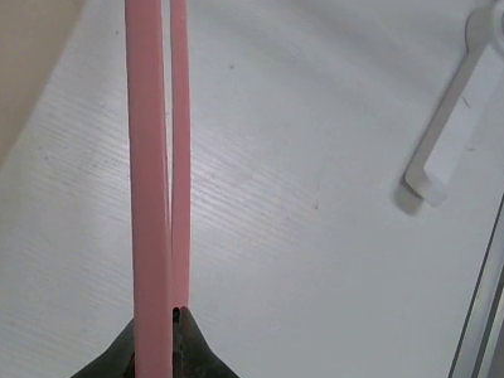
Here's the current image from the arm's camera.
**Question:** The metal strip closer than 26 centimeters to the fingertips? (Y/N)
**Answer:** N

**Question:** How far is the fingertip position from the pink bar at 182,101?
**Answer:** Distance is 23.7 centimeters.

